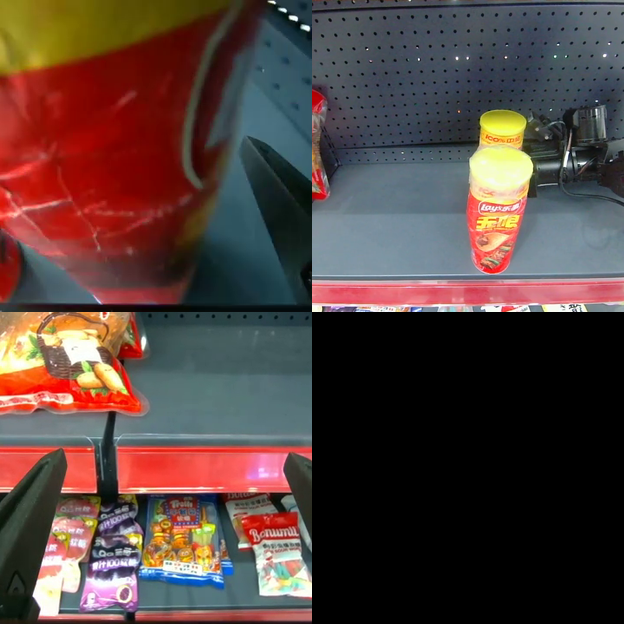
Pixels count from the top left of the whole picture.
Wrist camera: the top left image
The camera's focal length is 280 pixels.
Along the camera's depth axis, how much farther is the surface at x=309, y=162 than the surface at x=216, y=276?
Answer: 1.8 in.
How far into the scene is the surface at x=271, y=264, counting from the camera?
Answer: 7.2 in.
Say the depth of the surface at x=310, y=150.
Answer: 9.0 in.
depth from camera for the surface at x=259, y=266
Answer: 7.1 in.
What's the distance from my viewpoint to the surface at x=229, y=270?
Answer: 7.1 in.
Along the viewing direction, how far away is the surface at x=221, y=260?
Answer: 7.2 in.
